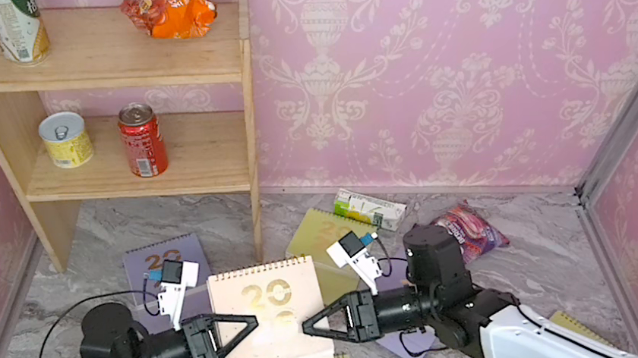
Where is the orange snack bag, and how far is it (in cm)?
(178, 10), 77.3 cm
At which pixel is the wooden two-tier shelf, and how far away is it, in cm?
(120, 112), 88.5 cm
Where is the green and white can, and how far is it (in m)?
(9, 1), 0.717 m
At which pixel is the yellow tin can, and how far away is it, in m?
(65, 133), 0.938 m
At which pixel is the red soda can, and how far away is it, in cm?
(144, 140), 88.5 cm
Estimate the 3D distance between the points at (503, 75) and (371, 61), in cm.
24.7
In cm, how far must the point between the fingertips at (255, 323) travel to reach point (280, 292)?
5.4
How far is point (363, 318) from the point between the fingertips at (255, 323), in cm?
15.0
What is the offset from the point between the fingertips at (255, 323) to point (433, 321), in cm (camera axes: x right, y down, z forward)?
22.1, -1.4, -7.9
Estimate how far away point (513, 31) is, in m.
0.972
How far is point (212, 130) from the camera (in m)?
1.040
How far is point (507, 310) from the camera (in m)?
0.635
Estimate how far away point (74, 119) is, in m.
0.960
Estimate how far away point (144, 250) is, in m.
1.121
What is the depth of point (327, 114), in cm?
111.0
